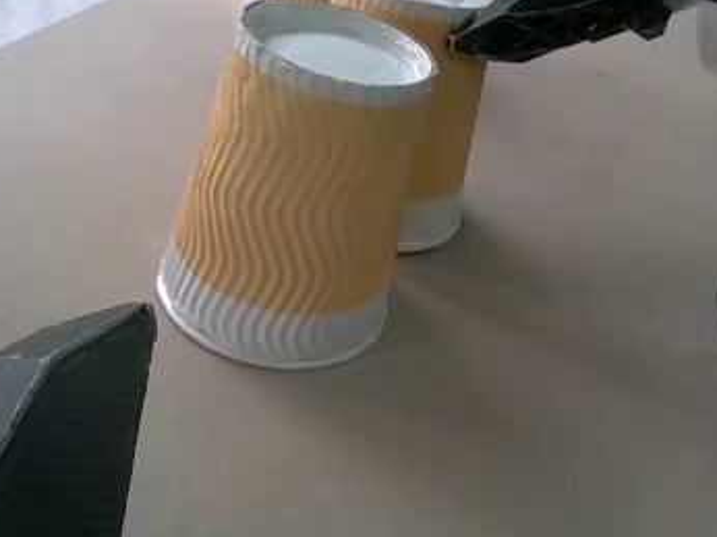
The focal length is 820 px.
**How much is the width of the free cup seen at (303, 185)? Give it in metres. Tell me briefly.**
About 0.057 m across.

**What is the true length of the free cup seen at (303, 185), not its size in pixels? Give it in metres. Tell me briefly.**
Around 0.101 m long.

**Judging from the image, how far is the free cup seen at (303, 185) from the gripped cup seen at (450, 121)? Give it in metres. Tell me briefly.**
Just about 0.086 m.

